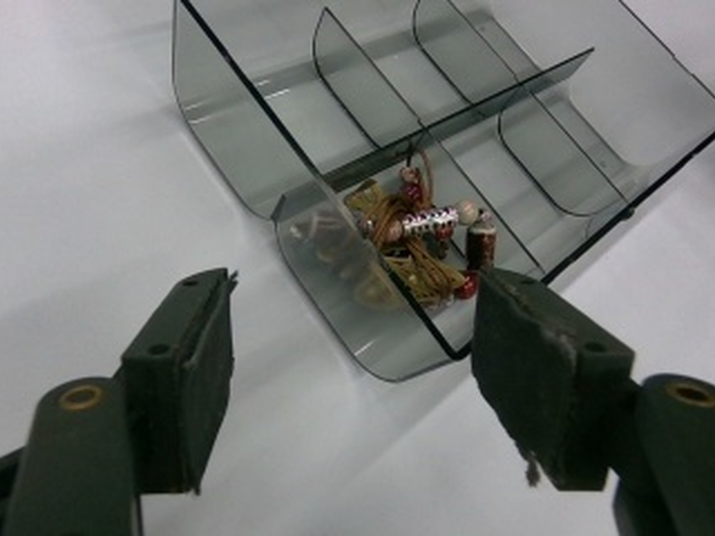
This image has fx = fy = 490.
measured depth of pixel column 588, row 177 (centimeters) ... 19.9
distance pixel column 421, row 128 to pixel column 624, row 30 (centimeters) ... 12.2
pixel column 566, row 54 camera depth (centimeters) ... 24.2
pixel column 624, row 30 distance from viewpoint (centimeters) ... 21.9
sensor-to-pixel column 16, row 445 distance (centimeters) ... 10.9
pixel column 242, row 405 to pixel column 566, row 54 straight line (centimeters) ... 22.2
